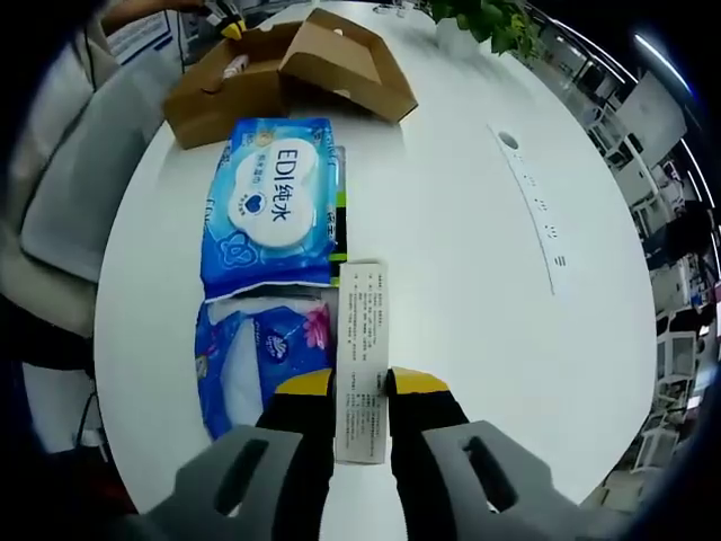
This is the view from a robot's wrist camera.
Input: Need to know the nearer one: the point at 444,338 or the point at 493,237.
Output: point at 444,338
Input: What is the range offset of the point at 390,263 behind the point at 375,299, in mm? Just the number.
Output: 72
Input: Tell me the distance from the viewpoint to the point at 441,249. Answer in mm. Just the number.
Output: 214
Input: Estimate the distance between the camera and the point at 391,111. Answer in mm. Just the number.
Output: 233
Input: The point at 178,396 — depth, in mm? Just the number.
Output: 142
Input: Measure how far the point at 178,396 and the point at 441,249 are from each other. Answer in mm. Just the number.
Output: 283
